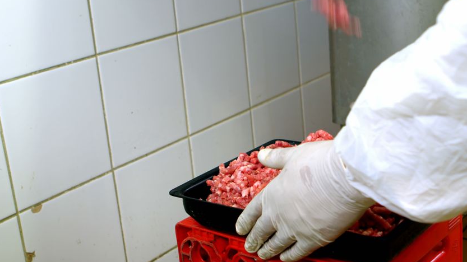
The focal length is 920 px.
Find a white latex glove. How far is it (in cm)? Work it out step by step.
Pixel: (300, 204)
Opposite edges: (253, 252), (341, 160)
Span in pixels = √((341 - 253)² + (252 - 160)²) = 127 px
True span ≈ 16.7 cm
Distance = focal length · true span / span in pixels = 920 · 16.7 / 127 = 121.0 cm
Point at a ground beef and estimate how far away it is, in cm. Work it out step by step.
Pixel: (259, 175)
Opposite edges: (220, 169), (401, 219)
Span in pixels = √((401 - 220)² + (219 - 169)²) = 188 px
True span ≈ 27.1 cm
Distance = focal length · true span / span in pixels = 920 · 27.1 / 188 = 132.6 cm
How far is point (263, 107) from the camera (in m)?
1.883
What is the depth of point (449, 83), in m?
1.014
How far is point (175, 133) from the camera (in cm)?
165.7
